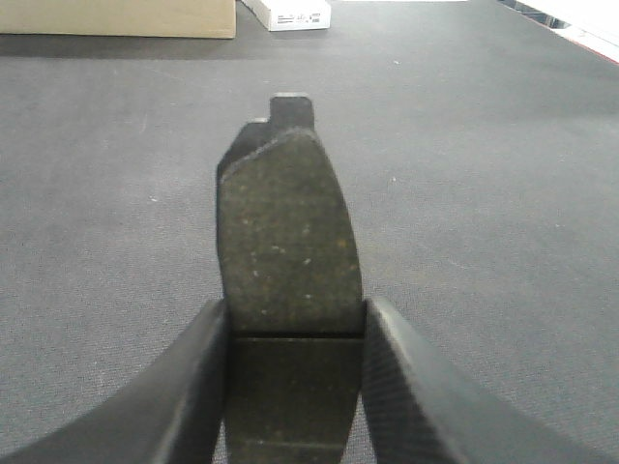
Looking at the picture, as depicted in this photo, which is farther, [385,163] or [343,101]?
[343,101]

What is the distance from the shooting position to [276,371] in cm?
11.6

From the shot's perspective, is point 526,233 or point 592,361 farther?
point 526,233

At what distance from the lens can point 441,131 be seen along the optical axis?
680 millimetres

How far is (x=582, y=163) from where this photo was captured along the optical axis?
0.625 m

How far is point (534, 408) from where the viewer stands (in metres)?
0.340

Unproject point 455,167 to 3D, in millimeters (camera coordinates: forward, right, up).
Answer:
(601, 198, 55)

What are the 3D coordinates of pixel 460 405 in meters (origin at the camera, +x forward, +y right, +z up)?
(0.074, 0.025, -0.030)

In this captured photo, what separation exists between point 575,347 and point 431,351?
1.184ft

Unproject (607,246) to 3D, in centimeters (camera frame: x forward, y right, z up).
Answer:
(49.0, 31.7, -3.6)

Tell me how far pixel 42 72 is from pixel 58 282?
49.9 cm

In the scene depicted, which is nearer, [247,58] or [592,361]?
[592,361]

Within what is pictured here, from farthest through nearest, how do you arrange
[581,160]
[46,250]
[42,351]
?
[581,160] → [46,250] → [42,351]

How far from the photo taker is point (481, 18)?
1.166 meters

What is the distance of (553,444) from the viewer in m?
0.064

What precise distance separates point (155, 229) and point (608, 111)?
0.724 meters

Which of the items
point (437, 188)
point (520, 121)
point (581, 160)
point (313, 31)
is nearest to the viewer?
point (437, 188)

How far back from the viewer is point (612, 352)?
0.383 m

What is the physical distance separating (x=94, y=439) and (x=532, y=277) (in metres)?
0.455

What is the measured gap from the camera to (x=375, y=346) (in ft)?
0.343

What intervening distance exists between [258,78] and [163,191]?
0.347 metres

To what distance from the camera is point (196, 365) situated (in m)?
0.086

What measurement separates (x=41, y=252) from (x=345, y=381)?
405 mm
